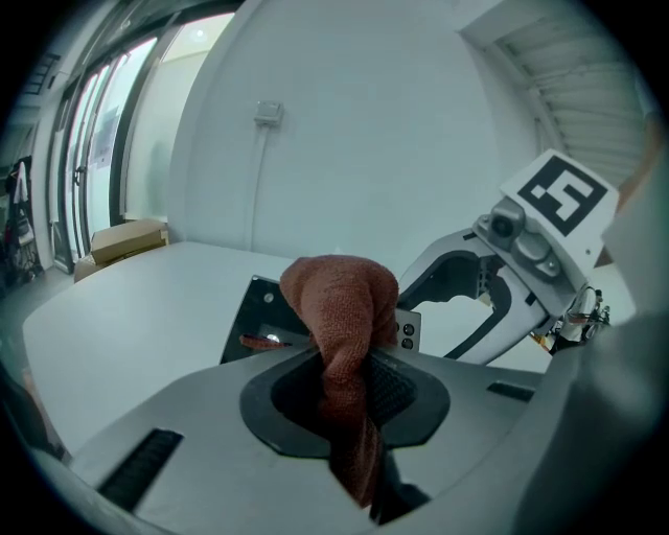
the spot at x=235, y=146 z distance from camera - 41.9 centimeters
less depth (the spot at x=446, y=346 vs the cloth at x=341, y=298) - The cloth at x=341, y=298
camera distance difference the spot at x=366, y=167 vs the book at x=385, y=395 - Not in this picture
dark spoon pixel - Not visible
